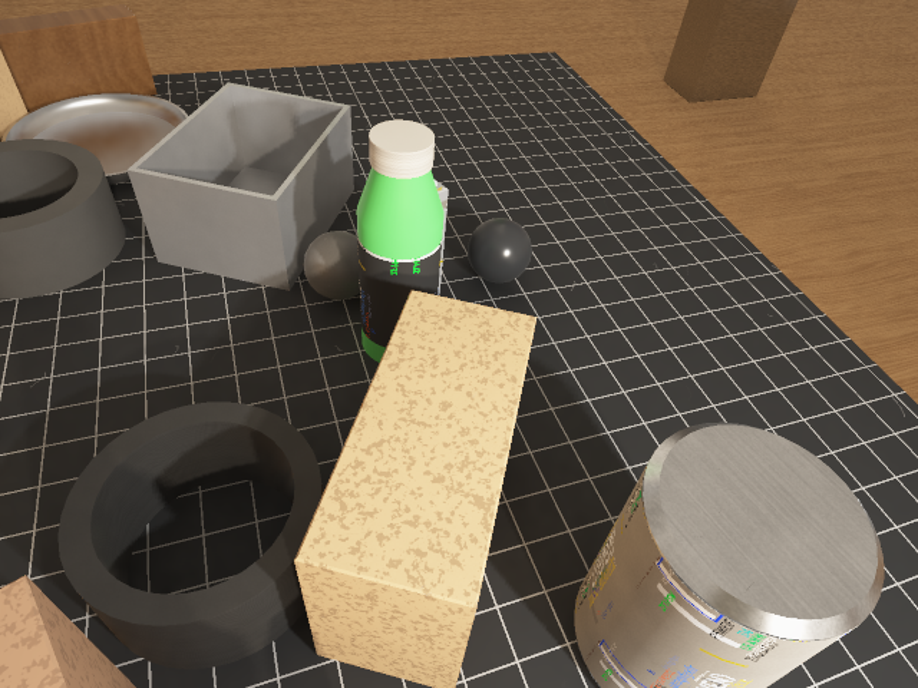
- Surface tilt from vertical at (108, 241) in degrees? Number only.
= 0
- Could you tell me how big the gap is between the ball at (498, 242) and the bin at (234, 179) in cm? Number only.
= 10
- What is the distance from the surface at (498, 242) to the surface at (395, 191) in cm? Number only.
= 12
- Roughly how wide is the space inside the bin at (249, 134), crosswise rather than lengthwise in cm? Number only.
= 8
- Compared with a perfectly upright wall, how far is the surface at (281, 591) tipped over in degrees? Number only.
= 0
